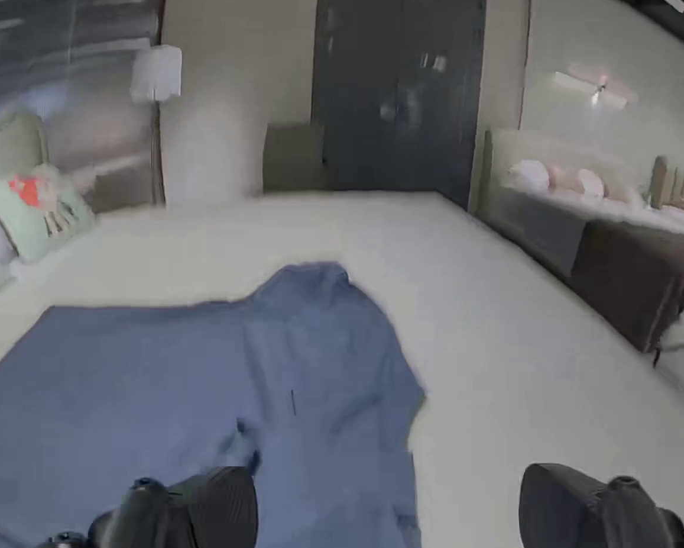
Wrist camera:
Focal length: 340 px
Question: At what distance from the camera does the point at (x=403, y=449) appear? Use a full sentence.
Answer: The camera sees the point at (x=403, y=449) at a depth of 10.1 inches.

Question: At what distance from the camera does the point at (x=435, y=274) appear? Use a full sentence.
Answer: The camera sees the point at (x=435, y=274) at a depth of 24.2 inches.

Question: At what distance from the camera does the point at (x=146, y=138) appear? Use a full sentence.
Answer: The camera sees the point at (x=146, y=138) at a depth of 96.0 inches.

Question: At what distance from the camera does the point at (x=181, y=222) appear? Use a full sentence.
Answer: The camera sees the point at (x=181, y=222) at a depth of 42.0 inches.

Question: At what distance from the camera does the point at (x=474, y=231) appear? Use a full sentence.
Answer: The camera sees the point at (x=474, y=231) at a depth of 36.4 inches.

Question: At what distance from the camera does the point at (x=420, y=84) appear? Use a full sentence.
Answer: The camera sees the point at (x=420, y=84) at a depth of 103.3 inches.

